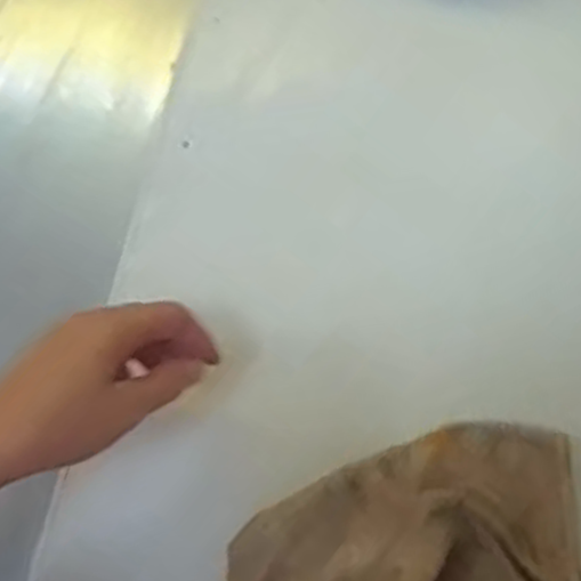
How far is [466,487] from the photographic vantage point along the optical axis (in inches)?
20.61

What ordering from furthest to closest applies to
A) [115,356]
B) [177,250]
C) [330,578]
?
[177,250] → [330,578] → [115,356]

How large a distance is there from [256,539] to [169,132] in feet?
0.909

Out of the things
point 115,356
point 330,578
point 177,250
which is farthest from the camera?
point 177,250

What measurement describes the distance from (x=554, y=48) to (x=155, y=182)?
28.9cm

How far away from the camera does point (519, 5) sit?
622 millimetres

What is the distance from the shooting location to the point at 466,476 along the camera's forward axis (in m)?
0.526

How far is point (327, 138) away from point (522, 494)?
0.895 ft

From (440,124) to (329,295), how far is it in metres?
0.143

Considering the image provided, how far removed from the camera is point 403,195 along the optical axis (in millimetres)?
618

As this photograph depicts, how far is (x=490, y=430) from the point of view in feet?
1.765

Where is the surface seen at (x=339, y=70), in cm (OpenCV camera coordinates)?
(3.5, -15.4, 62.9)

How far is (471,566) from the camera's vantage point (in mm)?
515

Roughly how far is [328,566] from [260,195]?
24.8 centimetres

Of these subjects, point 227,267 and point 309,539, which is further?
point 227,267

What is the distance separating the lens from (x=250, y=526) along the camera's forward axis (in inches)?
21.07

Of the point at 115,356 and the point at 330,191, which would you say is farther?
the point at 330,191

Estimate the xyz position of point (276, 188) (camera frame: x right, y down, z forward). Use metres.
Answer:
(-0.009, -0.070, 0.619)

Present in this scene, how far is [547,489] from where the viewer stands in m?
0.524

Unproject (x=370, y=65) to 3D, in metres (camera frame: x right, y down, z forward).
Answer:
(0.056, -0.157, 0.629)

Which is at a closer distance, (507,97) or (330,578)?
(330,578)

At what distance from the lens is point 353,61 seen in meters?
0.630

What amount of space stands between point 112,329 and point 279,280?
0.170 m
